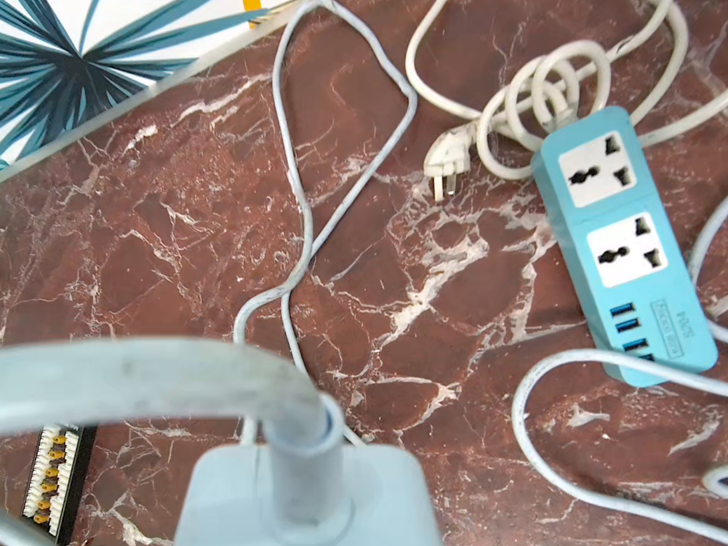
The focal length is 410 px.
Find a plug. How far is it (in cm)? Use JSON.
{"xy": [449, 154], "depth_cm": 31.1}
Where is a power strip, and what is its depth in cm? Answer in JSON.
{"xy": [594, 177], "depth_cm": 25.2}
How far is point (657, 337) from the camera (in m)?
0.25
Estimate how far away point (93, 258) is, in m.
0.49
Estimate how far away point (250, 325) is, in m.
0.40
